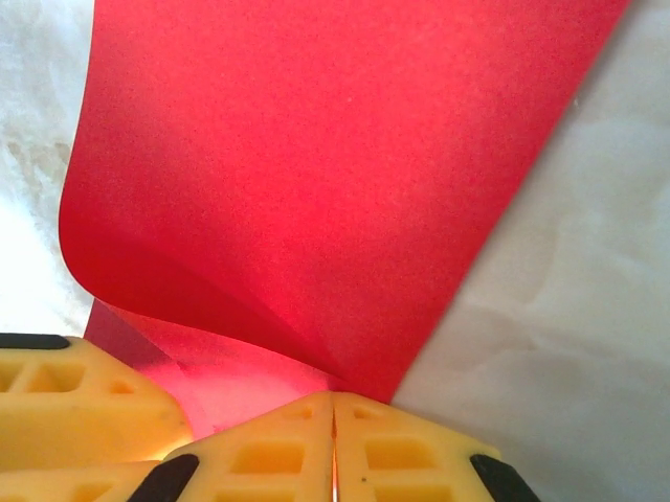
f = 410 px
<question>From this vantage point, how far off is pixel [497, 442], in mm? Leave out the unit.</question>
<answer>71</answer>
<question>For this photo, is pixel [427, 231] or pixel [235, 241] closer to the camera?</question>
<answer>pixel [427, 231]</answer>
<question>checking depth order, pixel [215, 146] or pixel [51, 230] nearer the camera?</question>
<answer>pixel [215, 146]</answer>
<question>I need to know: is pixel [343, 287] nearer the camera than pixel [124, 293] is?</question>
<answer>Yep.</answer>
